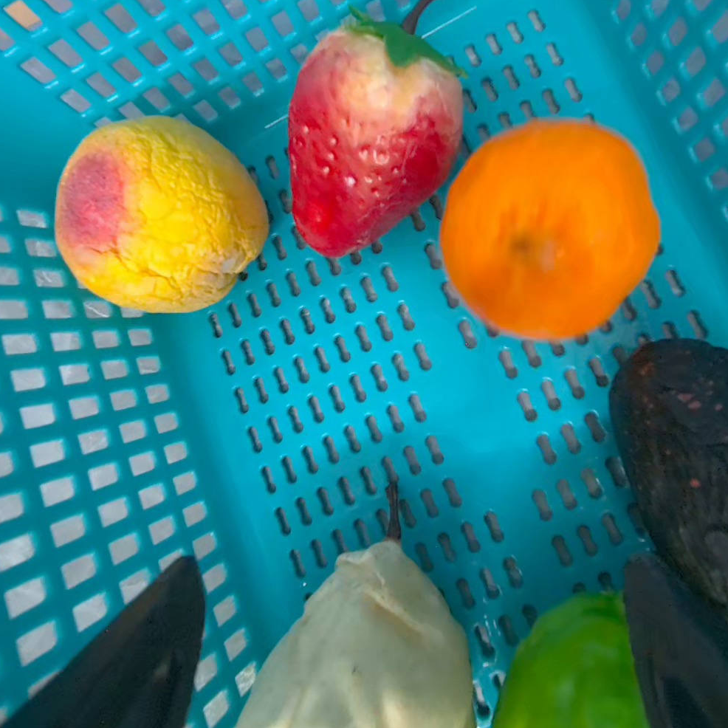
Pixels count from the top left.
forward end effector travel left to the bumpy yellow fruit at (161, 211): 8 cm
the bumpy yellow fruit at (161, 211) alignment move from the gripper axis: 8 cm left and 4 cm up
